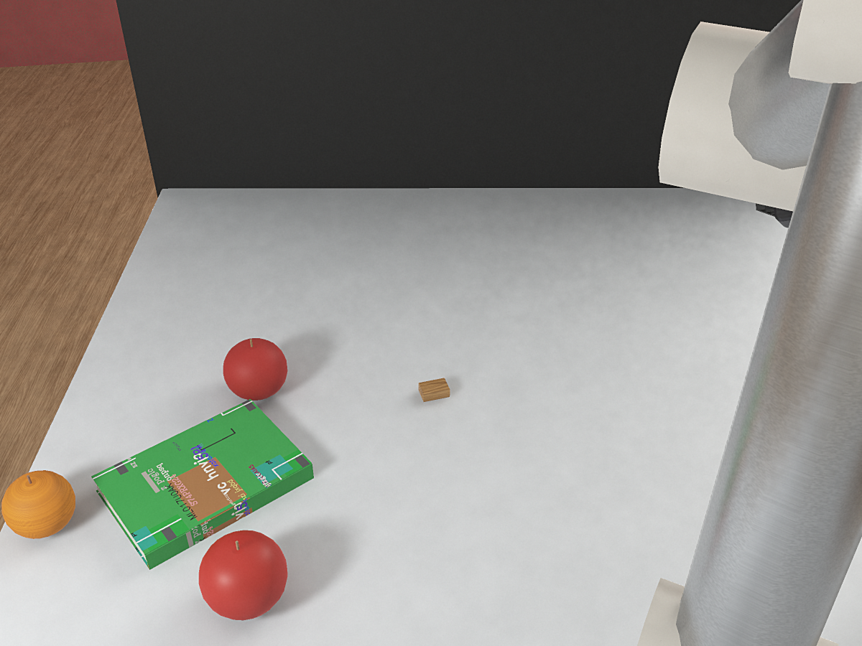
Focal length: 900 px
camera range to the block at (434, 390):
43.0 inches.
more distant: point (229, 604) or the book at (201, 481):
The book at (201, 481).
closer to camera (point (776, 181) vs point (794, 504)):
Point (794, 504).
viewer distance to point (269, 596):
32.4 inches.
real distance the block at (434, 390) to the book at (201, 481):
11.6 inches.
